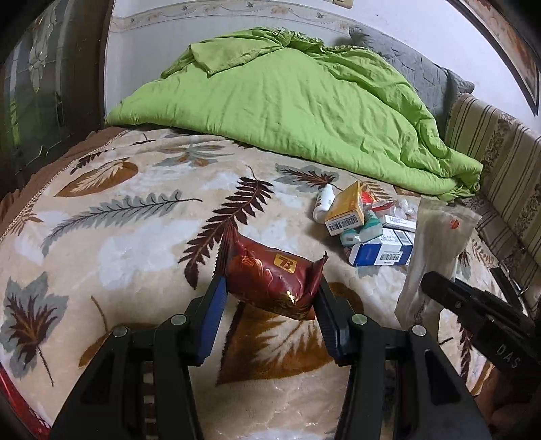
**Question:** Find the depth of the surface at 381,258. Measure in centimetres.
**Answer:** I'd estimate 25.5 centimetres.

**Question:** Is it the surface at 191,306 or the surface at 220,149 that's farther from the camera?
**Answer:** My answer is the surface at 220,149.

**Question:** The surface at 191,306 is how far from the surface at 390,233 (centimetres)?
**Answer:** Just about 28.0 centimetres.

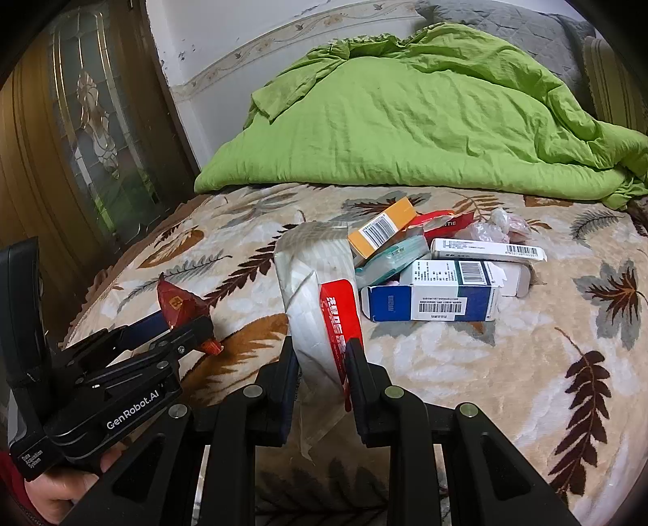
**Question:** Find the depth of the surface at 141,305. Measure in centimetres.
**Answer:** I'd estimate 32.0 centimetres.

**Question:** Is it the surface at 481,325 or the surface at 298,325 that's farther from the camera?
**Answer:** My answer is the surface at 481,325.

**Question:** The surface at 298,325 is how far from the surface at 405,78 (centimetres)?
**Answer:** Just about 66.5 centimetres.

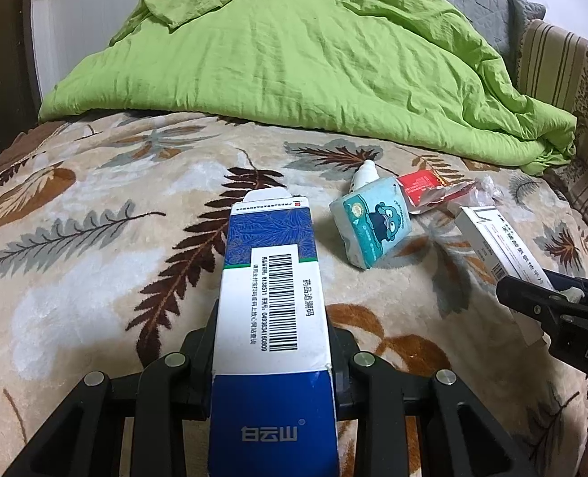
**Question:** Find the depth of the surface at 411,305. Measure in centimetres.
**Answer:** I'd estimate 18.4 centimetres.

**Question:** Is it the surface at 154,312 or the surface at 332,80 that's farther from the camera?
**Answer:** My answer is the surface at 332,80.

**Question:** The surface at 332,80 is how far from the surface at 154,312 (centimetres)?
**Answer:** Just about 45.7 centimetres.

